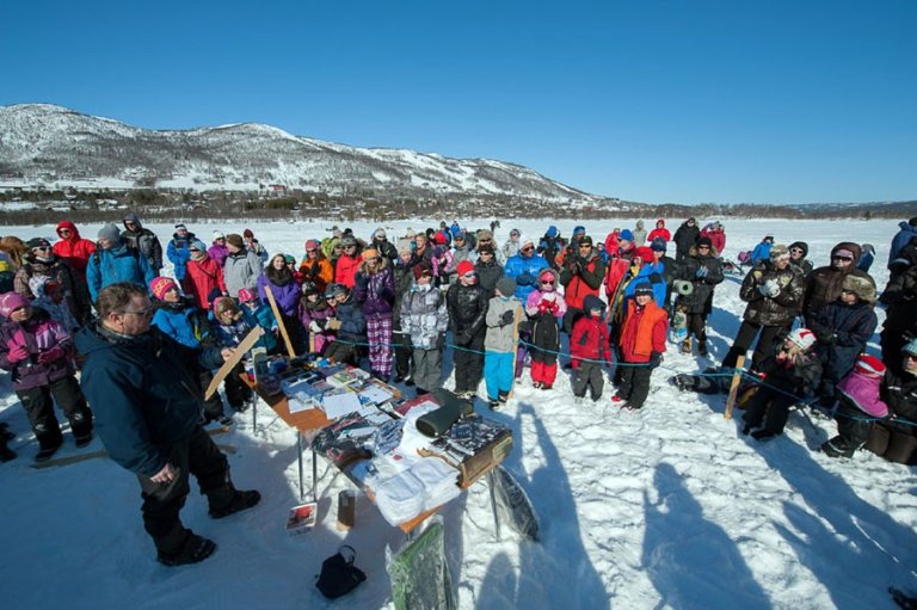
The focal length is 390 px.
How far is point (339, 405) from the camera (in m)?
3.72
